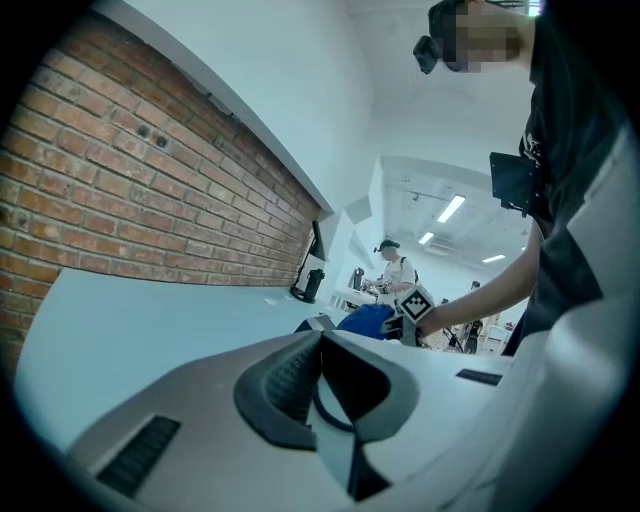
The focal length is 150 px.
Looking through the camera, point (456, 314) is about 0.28 m away.
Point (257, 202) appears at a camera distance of 0.69 m.
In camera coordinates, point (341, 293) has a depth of 1.83 m.
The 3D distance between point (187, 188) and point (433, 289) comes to 6.38 m.
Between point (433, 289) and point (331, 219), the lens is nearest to point (331, 219).
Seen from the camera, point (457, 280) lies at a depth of 4.37 m.
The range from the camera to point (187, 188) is 0.40 m.
